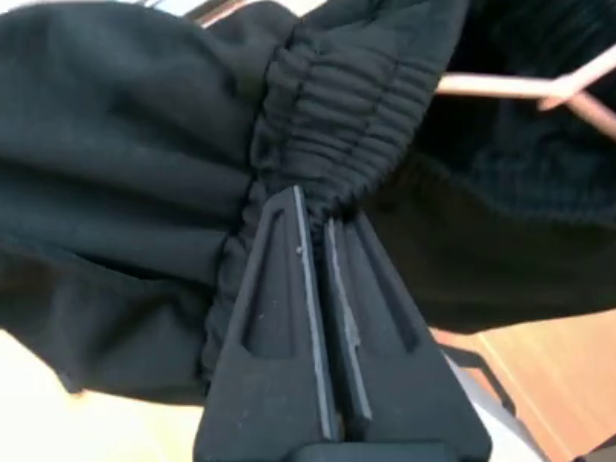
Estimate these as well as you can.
The surface at [498, 402] lies at roughly 103.1 centimeters from the camera.
The Euclidean distance from the surface at [39, 461] to the surface at [592, 387] measures 134.8 centimeters.
The vector from the surface at [31, 442] to the surface at [43, 418] has a length of 6.0 centimeters.
Measured from the camera, the surface at [39, 461] is 110.9 centimeters away.
The range from the camera to the surface at [43, 418] is 112.4 centimeters.
Seen from the camera, the surface at [114, 430] lies at a depth of 114.1 centimeters.
The camera is separated from the surface at [31, 442] by 111.3 centimeters.
The camera is separated from the surface at [592, 387] by 129.4 centimeters.
